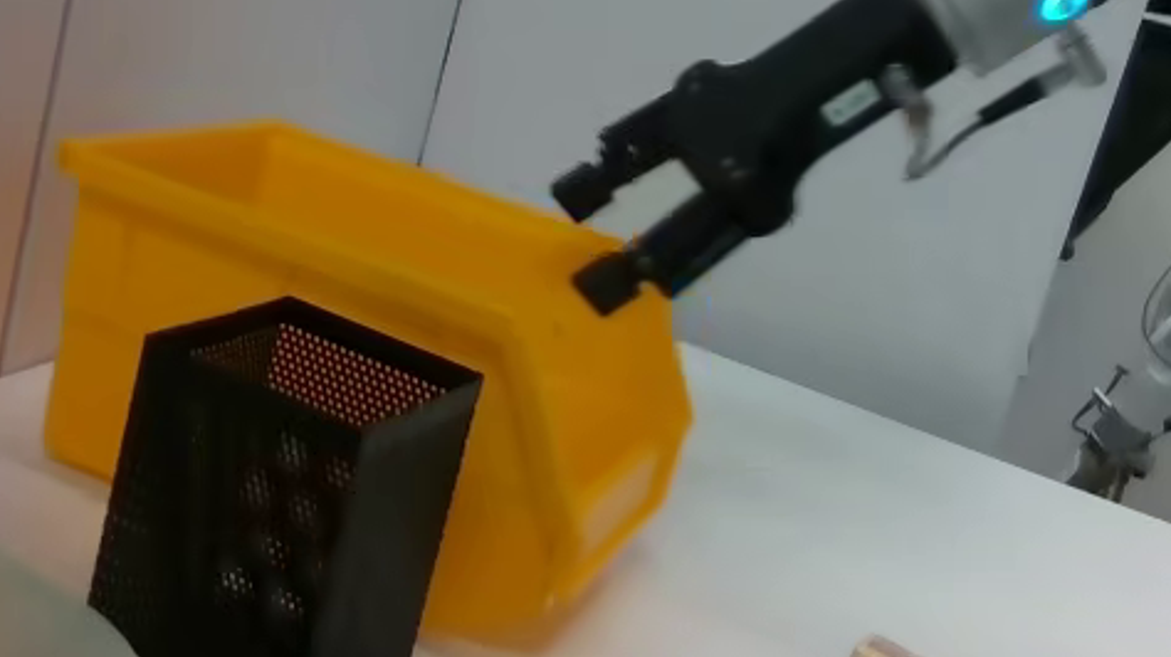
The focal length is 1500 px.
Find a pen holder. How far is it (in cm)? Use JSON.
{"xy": [292, 443], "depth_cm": 38.6}
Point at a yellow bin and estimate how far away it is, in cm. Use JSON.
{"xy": [216, 221], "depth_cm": 50.6}
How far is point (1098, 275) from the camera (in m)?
2.593
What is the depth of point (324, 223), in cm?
63.6
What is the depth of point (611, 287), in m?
0.547
